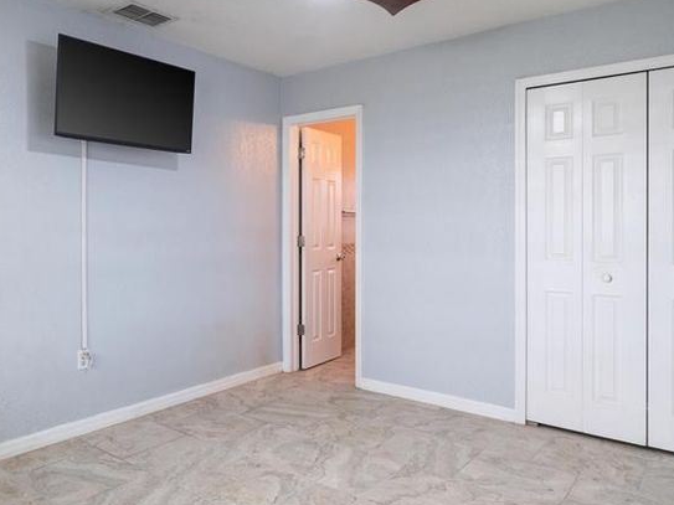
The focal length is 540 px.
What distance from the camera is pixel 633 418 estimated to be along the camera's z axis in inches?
130

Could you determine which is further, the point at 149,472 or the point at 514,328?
the point at 514,328

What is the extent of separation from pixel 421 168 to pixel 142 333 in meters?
2.20

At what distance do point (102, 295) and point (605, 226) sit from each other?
9.70 ft

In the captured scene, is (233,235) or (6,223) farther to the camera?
(233,235)

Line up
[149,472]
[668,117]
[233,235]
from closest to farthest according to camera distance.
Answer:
[149,472], [668,117], [233,235]

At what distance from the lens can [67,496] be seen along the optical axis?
2.33 m

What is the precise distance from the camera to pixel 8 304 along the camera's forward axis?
104 inches

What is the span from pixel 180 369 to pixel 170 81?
1922mm

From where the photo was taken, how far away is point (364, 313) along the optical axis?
13.7 feet

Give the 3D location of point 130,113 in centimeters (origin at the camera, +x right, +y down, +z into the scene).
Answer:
(-123, -82, 306)

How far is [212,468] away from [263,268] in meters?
1.92

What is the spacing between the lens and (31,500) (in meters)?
2.28

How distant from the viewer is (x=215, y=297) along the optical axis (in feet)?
12.9

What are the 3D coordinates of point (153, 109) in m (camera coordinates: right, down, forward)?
(-1.13, -0.88, 3.18)

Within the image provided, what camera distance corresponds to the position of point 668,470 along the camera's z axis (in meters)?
3.01

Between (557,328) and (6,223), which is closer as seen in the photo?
(6,223)

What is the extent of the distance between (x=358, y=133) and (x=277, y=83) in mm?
874

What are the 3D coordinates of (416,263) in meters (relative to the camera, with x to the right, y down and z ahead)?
(0.53, 0.07, 3.95)

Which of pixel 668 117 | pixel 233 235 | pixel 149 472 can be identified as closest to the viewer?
pixel 149 472

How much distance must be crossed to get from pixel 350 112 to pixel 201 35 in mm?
1261

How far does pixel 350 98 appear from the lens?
13.6 ft

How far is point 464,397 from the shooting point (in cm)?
378
